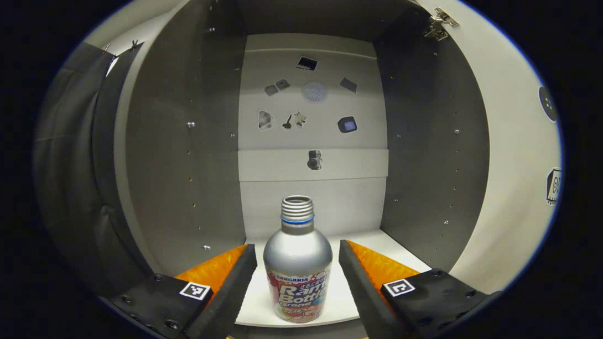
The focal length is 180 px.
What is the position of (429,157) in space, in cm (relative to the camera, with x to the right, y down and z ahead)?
(23.5, -2.3, 26.5)

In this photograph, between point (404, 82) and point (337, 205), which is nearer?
point (404, 82)

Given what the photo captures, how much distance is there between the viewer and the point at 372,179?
0.42 m

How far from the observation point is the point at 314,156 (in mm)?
398

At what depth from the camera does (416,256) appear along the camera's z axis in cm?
26.2

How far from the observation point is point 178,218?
0.14 m

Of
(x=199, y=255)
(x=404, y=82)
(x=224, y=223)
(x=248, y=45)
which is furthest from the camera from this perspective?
(x=248, y=45)

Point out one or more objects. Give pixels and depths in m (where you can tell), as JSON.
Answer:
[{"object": "cabinet door", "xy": [506, 147]}, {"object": "white shelf", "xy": [379, 244], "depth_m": 0.347}]

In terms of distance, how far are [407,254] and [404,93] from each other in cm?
39.0

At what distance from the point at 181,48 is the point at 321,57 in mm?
367

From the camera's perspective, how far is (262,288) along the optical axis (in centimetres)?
21.7

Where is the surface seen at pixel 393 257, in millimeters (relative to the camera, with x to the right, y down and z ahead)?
(187, 202, 280)

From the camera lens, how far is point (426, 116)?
0.26 metres

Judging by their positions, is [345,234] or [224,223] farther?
[345,234]

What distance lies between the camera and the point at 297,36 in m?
0.36

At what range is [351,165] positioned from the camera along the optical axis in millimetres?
408

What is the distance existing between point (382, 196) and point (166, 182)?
45.0 cm

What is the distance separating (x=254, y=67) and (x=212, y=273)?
45.9 cm
